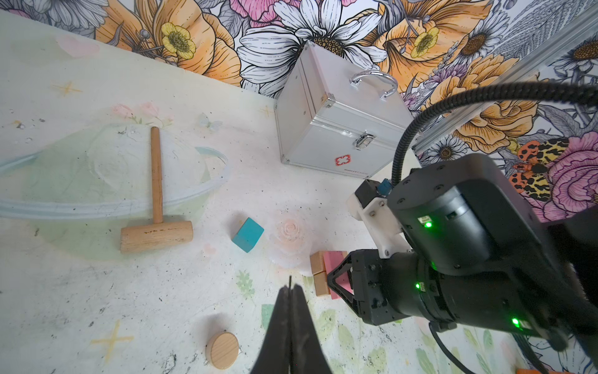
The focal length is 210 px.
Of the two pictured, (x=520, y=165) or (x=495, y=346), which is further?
(x=520, y=165)

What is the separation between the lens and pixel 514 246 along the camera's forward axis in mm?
127

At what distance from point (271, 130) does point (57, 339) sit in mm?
402

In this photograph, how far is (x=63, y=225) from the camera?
231 millimetres

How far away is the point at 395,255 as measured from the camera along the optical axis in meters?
0.224

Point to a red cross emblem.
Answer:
[342,160]

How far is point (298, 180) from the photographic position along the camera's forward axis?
1.412 feet

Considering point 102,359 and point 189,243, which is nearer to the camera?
point 102,359

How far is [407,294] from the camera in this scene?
0.200 metres

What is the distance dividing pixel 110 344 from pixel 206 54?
453 millimetres

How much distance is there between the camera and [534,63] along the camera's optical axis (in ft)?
1.872

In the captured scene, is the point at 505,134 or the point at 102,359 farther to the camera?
the point at 505,134

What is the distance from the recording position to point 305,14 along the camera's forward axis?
40.5cm

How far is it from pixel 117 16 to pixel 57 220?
332 mm

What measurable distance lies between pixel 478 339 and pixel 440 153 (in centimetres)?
54.7

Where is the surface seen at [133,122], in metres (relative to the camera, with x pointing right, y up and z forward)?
(-0.246, 0.083, 0.327)

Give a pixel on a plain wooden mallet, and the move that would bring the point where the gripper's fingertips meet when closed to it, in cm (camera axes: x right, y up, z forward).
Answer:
[156,232], offset (-15.7, -0.6, 15.2)

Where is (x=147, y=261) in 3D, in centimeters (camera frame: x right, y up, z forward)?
(-17.1, -9.1, 25.1)

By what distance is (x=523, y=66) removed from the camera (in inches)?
23.02
